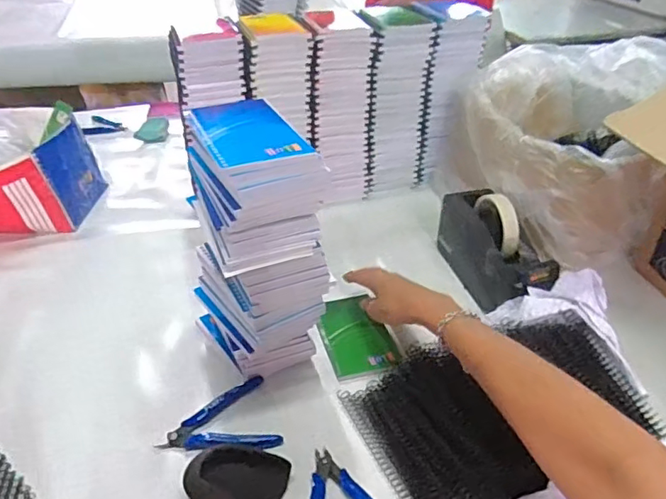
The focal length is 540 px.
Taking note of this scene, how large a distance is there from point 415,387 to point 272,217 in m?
0.227

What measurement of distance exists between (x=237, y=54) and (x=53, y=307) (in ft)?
1.309

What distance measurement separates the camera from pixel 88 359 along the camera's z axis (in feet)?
1.987

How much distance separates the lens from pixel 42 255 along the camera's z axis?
754 mm

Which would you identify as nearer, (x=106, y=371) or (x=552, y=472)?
(x=552, y=472)

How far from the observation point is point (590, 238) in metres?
0.706

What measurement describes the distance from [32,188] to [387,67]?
1.763ft

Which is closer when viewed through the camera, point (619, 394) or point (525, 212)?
point (619, 394)

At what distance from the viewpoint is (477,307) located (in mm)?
698

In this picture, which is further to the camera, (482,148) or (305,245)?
(482,148)

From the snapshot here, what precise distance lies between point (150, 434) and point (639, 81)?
0.803m

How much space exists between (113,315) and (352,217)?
39.1 cm

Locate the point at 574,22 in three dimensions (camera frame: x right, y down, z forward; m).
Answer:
(1.079, -1.017, 2.410)

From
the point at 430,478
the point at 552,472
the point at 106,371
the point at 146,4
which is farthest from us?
the point at 146,4

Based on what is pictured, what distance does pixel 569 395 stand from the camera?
0.377m

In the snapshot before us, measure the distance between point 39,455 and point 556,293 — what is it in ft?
1.826

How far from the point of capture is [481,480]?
1.483 ft

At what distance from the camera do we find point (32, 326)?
626 mm

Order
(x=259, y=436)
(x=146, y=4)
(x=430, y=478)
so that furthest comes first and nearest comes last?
(x=146, y=4), (x=259, y=436), (x=430, y=478)

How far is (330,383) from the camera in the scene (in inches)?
23.35

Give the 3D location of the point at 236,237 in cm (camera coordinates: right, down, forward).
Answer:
(-8.0, -1.0, 44.8)

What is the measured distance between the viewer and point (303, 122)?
80.3cm

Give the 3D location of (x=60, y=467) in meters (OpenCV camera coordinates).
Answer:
(-0.255, 0.204, 0.505)
